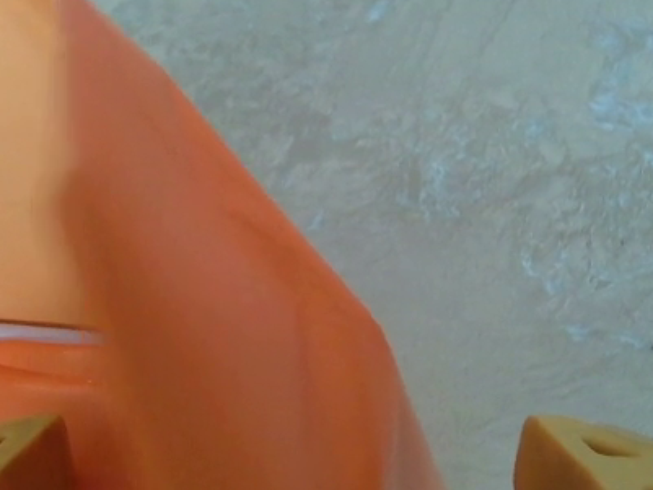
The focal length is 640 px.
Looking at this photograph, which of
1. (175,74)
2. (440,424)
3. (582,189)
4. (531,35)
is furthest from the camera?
(175,74)

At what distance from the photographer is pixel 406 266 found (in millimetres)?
257

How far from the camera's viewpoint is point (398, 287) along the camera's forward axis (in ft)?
0.834

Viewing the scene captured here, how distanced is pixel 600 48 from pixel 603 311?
11.9cm

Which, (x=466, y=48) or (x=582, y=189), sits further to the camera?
(x=466, y=48)

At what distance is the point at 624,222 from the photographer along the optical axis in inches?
9.65

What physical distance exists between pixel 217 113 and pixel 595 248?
180 millimetres

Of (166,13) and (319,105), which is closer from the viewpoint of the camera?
(319,105)

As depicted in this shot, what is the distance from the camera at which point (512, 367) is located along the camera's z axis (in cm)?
23.3

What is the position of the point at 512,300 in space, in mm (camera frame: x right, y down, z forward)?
(68, 20, 242)

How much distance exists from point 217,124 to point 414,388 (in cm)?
15.7

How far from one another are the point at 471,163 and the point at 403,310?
0.069 m

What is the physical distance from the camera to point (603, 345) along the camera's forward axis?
229 mm

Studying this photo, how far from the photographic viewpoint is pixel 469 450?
8.84 inches

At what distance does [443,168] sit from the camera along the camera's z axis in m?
0.272

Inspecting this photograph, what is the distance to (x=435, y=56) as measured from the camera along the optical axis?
296 millimetres

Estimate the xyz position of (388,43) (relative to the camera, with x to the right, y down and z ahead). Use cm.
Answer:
(3.0, -9.7, 30.6)

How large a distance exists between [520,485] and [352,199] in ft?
0.611

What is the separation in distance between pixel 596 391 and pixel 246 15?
0.245 metres

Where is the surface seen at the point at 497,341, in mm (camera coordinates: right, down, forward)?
(62, 35, 237)

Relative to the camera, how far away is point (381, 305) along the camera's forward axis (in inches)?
9.94

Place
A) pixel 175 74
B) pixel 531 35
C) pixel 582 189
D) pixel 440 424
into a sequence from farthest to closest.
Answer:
pixel 175 74, pixel 531 35, pixel 582 189, pixel 440 424

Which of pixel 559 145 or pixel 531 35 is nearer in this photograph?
pixel 559 145
